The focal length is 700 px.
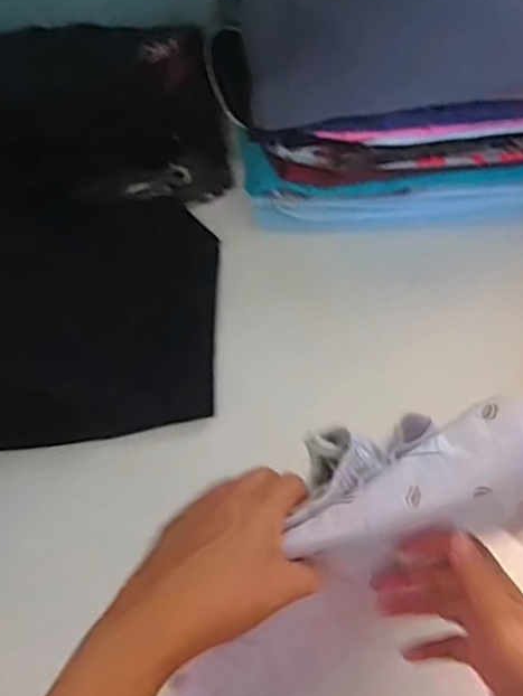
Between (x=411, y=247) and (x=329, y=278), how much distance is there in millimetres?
84

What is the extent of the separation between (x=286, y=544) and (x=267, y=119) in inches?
13.75

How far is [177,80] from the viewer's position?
2.170ft

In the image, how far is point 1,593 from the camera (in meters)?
0.560

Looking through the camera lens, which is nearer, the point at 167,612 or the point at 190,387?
the point at 167,612

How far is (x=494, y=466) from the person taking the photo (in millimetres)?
378

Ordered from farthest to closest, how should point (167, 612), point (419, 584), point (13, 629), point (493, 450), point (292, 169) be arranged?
point (292, 169) > point (13, 629) > point (419, 584) > point (493, 450) > point (167, 612)

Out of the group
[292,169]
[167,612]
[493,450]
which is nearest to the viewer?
[167,612]

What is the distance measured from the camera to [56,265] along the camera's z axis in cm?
60.4

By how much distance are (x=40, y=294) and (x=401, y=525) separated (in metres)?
0.366

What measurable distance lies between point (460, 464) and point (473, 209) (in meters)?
0.343

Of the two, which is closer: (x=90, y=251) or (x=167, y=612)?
(x=167, y=612)

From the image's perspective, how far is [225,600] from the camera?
32.1 cm

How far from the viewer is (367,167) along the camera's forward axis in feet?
1.973

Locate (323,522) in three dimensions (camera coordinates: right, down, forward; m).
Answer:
(0.033, 0.092, 0.365)

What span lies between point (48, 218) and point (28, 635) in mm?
344

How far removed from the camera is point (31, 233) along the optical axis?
1.995 ft

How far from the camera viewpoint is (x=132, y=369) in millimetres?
593

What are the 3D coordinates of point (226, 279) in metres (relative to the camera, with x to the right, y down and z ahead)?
(-0.031, -0.063, 0.641)

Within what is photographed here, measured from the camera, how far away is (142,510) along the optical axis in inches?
23.86

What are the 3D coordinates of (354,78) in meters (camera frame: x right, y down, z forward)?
(0.078, -0.226, 0.580)

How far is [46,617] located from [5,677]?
1.94 inches

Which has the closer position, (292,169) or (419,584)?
(419,584)
